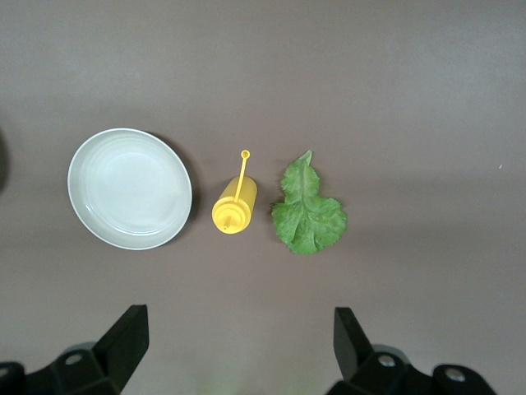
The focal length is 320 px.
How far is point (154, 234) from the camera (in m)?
0.534
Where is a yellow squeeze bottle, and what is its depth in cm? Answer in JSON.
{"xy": [233, 209], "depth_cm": 37.5}
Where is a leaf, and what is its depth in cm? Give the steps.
Pixel: (309, 220)
Edges: (284, 175), (324, 247)
Size in pixels = √((324 - 284)² + (247 - 175)²) = 82 px
Real size ≈ 14.1 cm
Distance from the camera = focal length × real size / size in pixels = 320 × 14.1 / 82 = 55.0 cm
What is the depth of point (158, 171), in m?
0.514
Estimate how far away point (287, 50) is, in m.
0.466
